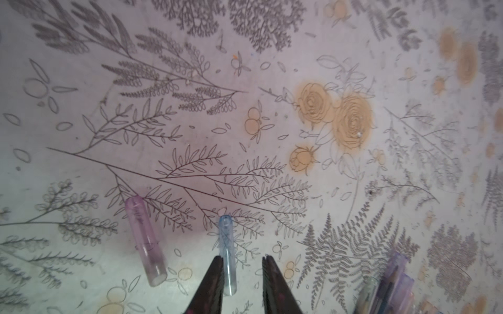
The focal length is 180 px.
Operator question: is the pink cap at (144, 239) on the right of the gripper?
nope
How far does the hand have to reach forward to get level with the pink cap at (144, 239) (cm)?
0.6 cm
